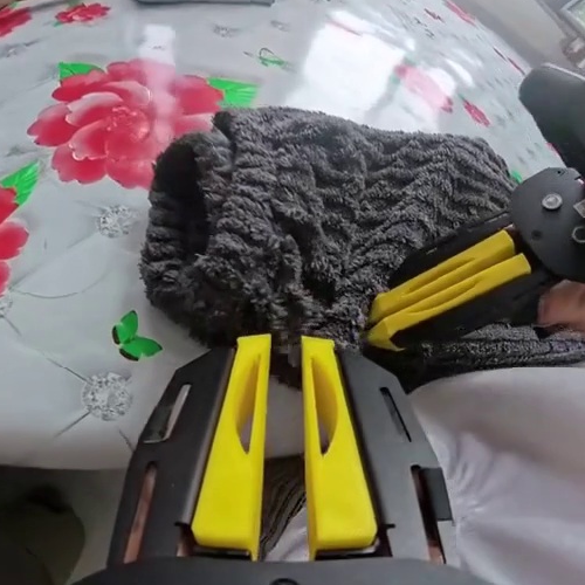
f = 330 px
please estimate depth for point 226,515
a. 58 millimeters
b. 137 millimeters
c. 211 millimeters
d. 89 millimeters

a. 58 millimeters

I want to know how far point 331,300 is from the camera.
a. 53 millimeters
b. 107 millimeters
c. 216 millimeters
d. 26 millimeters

c. 216 millimeters

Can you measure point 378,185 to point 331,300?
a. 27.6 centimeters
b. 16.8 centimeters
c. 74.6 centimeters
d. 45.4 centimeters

b. 16.8 centimeters

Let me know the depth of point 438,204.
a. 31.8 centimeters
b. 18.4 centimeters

a. 31.8 centimeters

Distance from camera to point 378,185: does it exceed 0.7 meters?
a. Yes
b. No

b. No

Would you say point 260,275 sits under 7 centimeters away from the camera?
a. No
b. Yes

a. No

